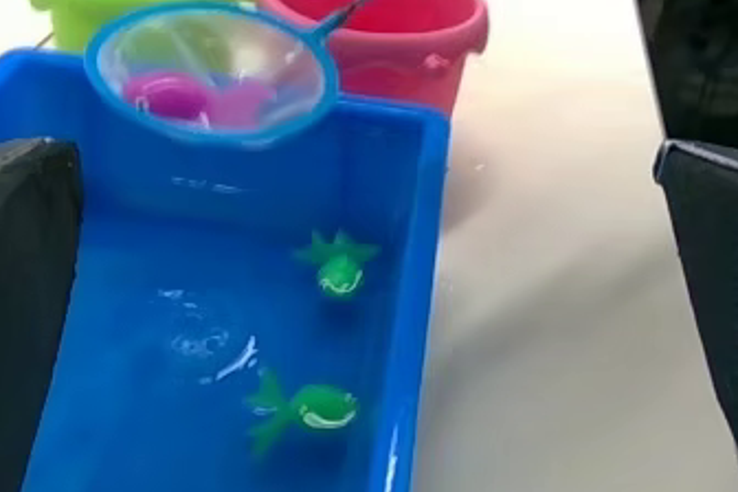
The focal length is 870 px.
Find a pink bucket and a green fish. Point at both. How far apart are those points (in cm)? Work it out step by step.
Pink bucket: at (403, 49), depth ≈ 35.2 cm
Green fish: at (319, 407), depth ≈ 29.5 cm
Gap across the image ≈ 13.7 cm
Depth gap = 35.2 - 29.5 = 5.7 cm
Distance = √(gap across the image² + depth gap²) = √(13.7² + 5.7²) = 14.8 cm
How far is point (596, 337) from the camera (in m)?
0.371
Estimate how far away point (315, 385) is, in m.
0.312
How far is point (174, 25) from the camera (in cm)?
31.8
